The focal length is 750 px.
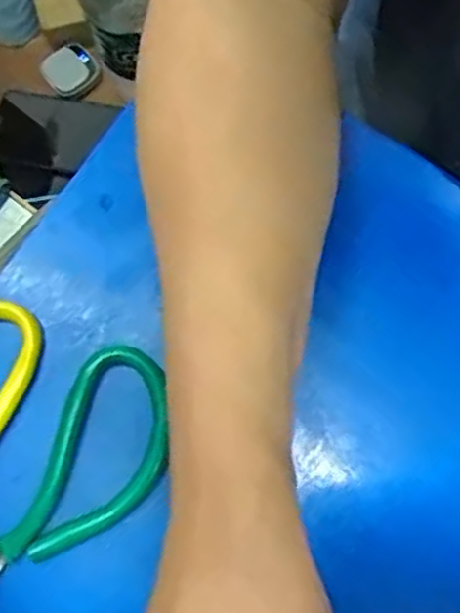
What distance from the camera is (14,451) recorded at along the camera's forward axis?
0.357 m

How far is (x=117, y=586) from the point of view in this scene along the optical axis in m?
0.350

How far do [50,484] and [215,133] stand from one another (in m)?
0.179

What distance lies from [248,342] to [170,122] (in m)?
0.097

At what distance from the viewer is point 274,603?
0.229m

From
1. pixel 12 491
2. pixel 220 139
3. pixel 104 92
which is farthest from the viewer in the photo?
pixel 104 92

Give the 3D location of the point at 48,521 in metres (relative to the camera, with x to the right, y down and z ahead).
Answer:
(-0.082, 0.096, 0.352)

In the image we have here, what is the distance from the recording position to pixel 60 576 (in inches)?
13.73

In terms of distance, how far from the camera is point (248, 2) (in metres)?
0.295

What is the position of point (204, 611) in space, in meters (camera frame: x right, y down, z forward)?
(-0.007, 0.087, 0.226)

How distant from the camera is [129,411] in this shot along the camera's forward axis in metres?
0.364

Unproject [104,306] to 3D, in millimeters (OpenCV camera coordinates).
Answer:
(-62, -1, 372)

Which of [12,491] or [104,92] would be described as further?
[104,92]

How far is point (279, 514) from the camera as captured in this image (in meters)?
0.242

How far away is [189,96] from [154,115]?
0.071 feet

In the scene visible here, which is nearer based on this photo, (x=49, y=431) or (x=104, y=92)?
(x=49, y=431)

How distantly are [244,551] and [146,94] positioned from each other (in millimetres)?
185

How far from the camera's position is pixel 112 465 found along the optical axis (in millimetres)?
360

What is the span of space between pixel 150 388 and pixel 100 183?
10.8cm

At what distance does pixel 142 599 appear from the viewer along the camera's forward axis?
35.1 centimetres

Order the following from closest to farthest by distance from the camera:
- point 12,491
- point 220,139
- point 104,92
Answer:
1. point 220,139
2. point 12,491
3. point 104,92

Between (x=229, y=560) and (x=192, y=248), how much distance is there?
11.2cm

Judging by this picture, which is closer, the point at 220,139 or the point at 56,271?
the point at 220,139
